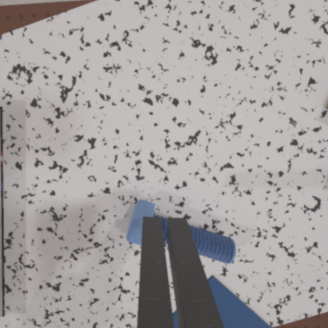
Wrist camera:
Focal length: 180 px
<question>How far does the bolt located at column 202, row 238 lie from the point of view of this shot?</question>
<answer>Along the camera's viewing axis, the bolt located at column 202, row 238 is 14.1 cm out.</answer>
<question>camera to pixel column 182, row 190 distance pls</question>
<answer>Pixel column 182, row 190 sits 15.8 cm from the camera.</answer>
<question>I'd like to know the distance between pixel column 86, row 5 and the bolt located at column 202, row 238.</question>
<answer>The real-world distance between pixel column 86, row 5 and the bolt located at column 202, row 238 is approximately 20.1 cm.</answer>
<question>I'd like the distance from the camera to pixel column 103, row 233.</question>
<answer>Measured from the camera, pixel column 103, row 233 is 15.6 cm away.</answer>
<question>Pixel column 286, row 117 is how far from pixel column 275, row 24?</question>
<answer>From pixel column 275, row 24 to pixel column 286, row 117 it is 7.3 cm.</answer>
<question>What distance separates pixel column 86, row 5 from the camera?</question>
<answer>The distance between the lens and pixel column 86, row 5 is 13.2 cm.</answer>
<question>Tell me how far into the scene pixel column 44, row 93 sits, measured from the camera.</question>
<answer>The range from the camera to pixel column 44, row 93 is 13.6 cm.</answer>
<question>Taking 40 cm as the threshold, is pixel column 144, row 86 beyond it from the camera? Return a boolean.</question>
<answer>False</answer>
